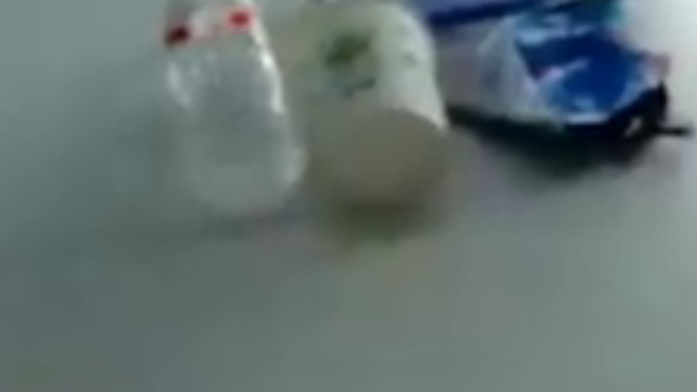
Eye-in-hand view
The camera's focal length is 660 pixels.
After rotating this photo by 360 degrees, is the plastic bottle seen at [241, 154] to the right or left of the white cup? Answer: left
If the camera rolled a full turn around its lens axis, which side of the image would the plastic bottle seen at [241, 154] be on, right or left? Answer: left
